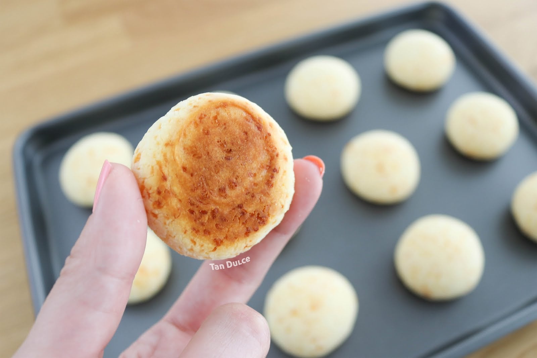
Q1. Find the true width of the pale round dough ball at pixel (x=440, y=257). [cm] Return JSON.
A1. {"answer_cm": 4.4}

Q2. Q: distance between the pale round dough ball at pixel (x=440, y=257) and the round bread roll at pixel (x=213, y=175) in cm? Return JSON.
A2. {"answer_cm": 14.9}

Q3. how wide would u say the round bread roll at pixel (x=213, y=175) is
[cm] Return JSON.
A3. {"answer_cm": 5.5}

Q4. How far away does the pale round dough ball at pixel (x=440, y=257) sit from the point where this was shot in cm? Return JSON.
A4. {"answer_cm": 31.3}

